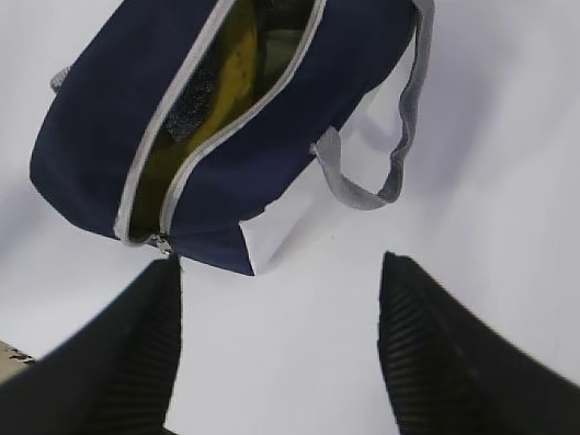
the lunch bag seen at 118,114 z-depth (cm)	29
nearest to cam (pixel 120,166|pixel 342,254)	pixel 120,166
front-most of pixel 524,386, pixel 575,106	pixel 524,386
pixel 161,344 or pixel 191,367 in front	pixel 161,344
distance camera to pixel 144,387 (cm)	9
